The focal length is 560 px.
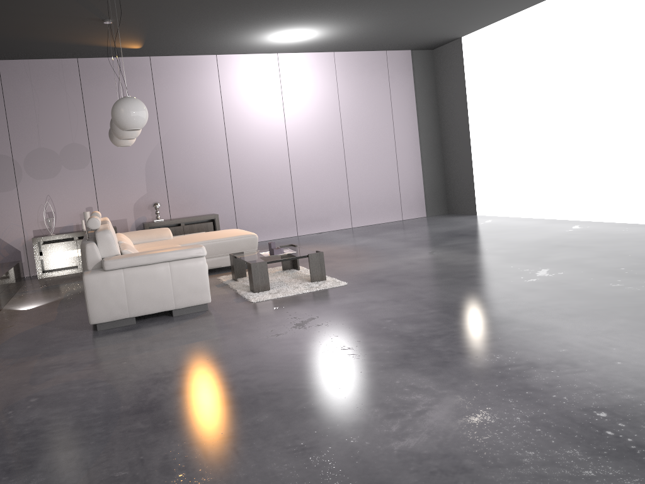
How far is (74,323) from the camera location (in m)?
4.61

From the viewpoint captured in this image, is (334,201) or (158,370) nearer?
(158,370)

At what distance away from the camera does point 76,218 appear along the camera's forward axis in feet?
26.4

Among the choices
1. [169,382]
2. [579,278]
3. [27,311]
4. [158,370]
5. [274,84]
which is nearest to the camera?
[169,382]

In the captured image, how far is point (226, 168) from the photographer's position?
28.9ft

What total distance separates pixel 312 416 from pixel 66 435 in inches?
43.0

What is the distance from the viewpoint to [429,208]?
1023 cm

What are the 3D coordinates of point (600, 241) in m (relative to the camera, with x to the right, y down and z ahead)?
(2.90, 0.28, 5.81)

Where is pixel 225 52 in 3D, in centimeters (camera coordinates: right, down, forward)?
(-150, -249, 860)

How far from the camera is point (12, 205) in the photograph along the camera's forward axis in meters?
7.73

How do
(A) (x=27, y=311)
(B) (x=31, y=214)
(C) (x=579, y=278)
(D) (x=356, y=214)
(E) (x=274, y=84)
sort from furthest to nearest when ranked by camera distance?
(D) (x=356, y=214), (E) (x=274, y=84), (B) (x=31, y=214), (A) (x=27, y=311), (C) (x=579, y=278)

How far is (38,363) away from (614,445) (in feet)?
10.8

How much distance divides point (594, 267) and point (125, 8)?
5.32 m

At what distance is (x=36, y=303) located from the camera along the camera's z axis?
18.7ft

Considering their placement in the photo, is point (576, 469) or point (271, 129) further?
point (271, 129)

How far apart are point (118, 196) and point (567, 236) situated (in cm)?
611

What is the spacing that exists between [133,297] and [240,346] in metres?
1.29

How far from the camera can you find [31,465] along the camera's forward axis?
2.20 metres

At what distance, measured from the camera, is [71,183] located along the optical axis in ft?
26.2

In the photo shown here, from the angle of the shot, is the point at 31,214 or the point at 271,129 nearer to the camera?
the point at 31,214

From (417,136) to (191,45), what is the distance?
428 cm

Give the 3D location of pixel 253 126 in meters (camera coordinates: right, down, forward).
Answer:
(-1.11, -1.41, 8.94)

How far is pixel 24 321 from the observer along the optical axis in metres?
4.92
